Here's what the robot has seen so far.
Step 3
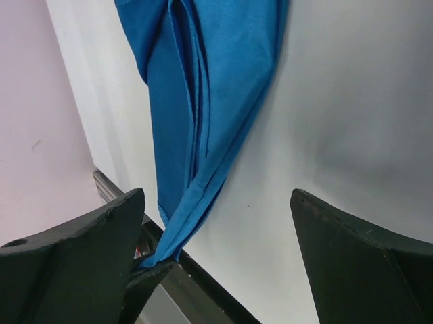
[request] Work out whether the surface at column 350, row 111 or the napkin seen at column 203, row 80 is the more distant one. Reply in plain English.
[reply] The napkin seen at column 203, row 80.
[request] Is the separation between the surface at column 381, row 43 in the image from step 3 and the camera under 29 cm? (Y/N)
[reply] Y
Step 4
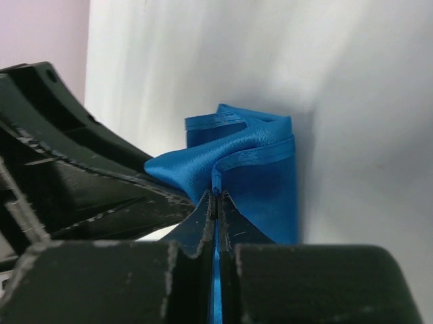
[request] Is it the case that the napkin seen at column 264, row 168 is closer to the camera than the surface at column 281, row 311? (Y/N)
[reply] N
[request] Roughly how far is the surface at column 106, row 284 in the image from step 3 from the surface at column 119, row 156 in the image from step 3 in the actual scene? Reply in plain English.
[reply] Somewhere around 44.0 cm.
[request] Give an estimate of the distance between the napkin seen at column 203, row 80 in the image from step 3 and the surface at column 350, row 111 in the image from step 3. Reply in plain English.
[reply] Just about 10.5 cm.
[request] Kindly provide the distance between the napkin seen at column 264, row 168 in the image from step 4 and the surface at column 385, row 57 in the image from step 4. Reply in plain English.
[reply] Roughly 7.8 cm.
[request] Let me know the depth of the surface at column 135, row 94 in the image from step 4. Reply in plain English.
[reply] It's roughly 33.9 cm from the lens.
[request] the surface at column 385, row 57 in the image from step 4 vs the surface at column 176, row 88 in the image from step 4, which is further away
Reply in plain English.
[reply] The more distant is the surface at column 176, row 88 in the image from step 4.
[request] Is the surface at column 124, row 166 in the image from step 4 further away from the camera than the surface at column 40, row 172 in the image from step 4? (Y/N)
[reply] Y
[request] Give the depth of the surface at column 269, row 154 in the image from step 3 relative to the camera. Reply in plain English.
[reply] The depth is 19.2 cm.
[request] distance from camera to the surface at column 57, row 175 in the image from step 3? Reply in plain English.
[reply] About 71.4 cm.
